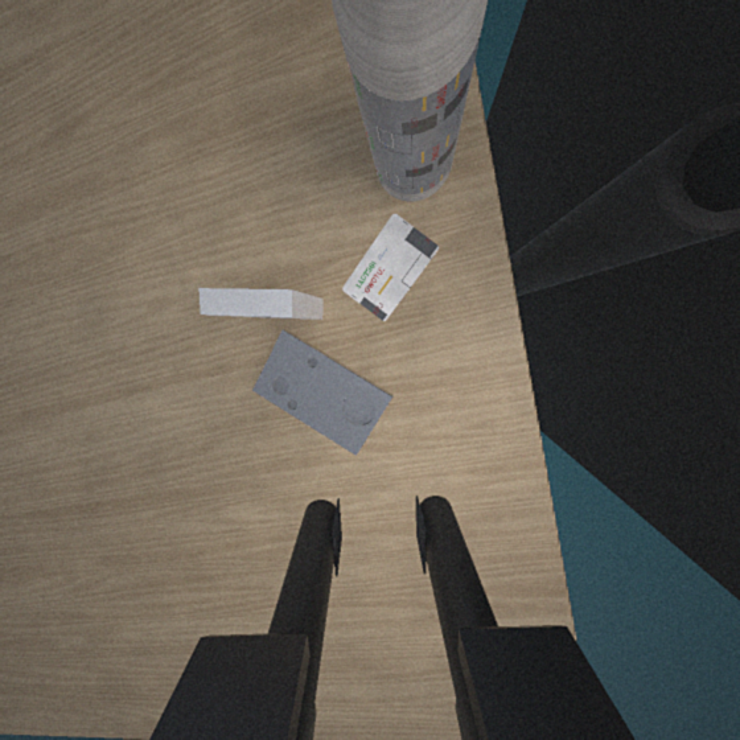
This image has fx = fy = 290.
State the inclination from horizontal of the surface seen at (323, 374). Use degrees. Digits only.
1
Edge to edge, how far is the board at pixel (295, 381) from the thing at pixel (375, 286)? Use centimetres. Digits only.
5.8
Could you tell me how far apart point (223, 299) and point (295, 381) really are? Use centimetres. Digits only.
10.5
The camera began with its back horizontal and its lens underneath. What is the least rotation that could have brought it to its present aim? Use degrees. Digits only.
12
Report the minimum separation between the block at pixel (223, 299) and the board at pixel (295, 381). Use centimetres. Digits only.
1.1
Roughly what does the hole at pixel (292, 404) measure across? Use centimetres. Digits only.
1.1
